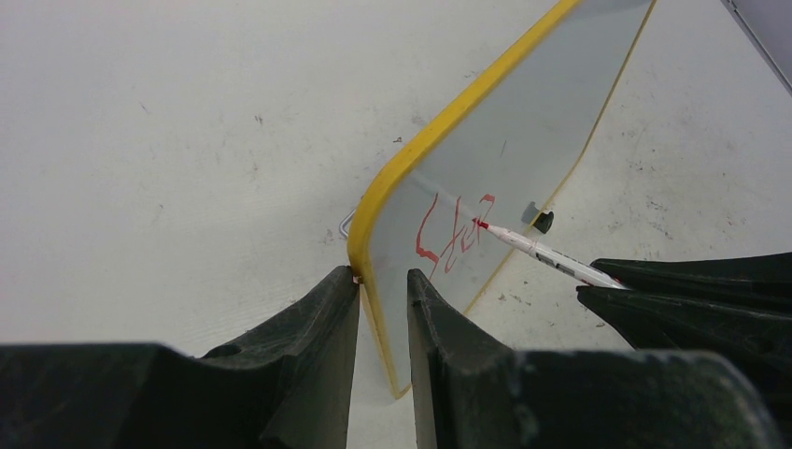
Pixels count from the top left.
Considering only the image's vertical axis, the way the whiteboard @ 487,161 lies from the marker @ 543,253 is up.
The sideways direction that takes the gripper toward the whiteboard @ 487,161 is right.
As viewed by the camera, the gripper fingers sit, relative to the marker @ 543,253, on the left.
